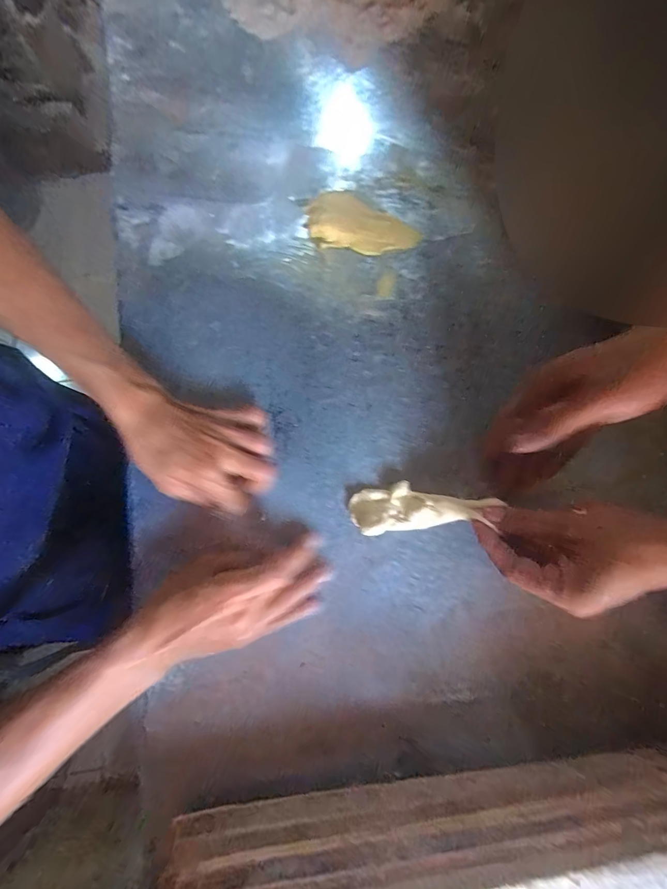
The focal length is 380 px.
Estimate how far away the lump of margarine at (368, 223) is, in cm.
40.6
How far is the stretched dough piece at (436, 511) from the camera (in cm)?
34.5
